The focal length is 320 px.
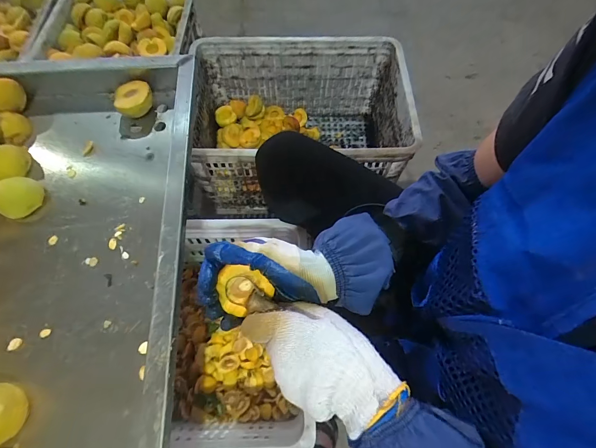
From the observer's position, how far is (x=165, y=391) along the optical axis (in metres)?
0.325

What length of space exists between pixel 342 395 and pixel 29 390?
0.361 metres

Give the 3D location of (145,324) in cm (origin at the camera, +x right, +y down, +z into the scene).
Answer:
(-18.8, 12.2, 39.5)

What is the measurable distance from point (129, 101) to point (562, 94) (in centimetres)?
53.3

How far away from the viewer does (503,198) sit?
243 mm

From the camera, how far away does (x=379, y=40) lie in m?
0.778

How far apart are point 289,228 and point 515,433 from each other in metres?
0.422

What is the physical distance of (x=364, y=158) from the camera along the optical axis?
667 millimetres

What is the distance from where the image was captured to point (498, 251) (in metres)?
0.223

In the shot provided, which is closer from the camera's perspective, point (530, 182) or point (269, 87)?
point (530, 182)

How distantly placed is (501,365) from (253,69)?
839mm

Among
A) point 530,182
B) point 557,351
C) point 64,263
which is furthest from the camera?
point 64,263

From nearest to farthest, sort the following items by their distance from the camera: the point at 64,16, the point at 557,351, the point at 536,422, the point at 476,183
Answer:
the point at 557,351, the point at 536,422, the point at 476,183, the point at 64,16

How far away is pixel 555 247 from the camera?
0.613 ft

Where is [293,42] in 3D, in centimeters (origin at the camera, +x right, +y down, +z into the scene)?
(-1.2, -44.7, 77.0)

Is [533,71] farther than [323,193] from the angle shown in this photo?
Yes

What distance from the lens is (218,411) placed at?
622mm

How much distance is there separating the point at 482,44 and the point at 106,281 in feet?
4.450

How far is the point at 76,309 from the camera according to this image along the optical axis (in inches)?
15.90

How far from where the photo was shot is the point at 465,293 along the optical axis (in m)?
0.242

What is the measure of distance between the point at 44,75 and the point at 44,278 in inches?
13.10

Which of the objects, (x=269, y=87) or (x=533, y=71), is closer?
(x=269, y=87)

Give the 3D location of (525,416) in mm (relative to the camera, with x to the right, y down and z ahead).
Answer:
(140, 118, 205)
